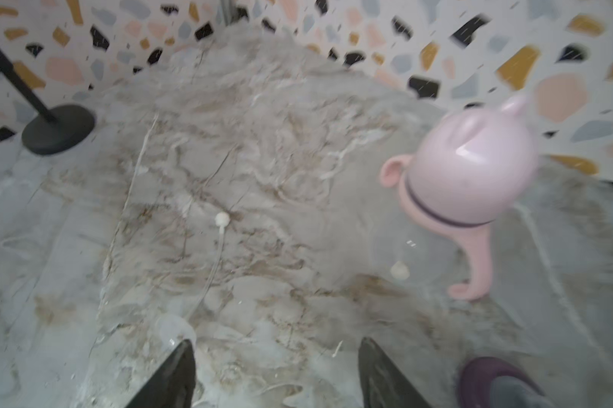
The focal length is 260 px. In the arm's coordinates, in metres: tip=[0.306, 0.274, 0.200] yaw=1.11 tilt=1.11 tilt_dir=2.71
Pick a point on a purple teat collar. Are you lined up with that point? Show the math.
Purple teat collar: at (506, 396)
Spot straight below the gripper: (290, 390)
Error right in the picture: about 0.181 m
Error up in the picture: about -0.004 m
Picture right, in the arm's axes = (cos(yaw), sin(yaw)) = (cos(1.11), sin(1.11)) = (0.445, 0.896)
Picture up, in the arm's axes = (-sin(yaw), cos(yaw)) = (-0.896, 0.445)
Move = error right * picture right + error up * picture up = 0.181 * (0.445, 0.896) + (-0.004) * (-0.896, 0.445) = (0.084, 0.160) m
Target = tip + move = (0.306, 0.274) + (0.084, 0.160) = (0.390, 0.434) m
Length of the move = sqrt(0.084^2 + 0.160^2) = 0.181 m
Lined up (within 0.02 m)? 0.181 >= 0.02, so no
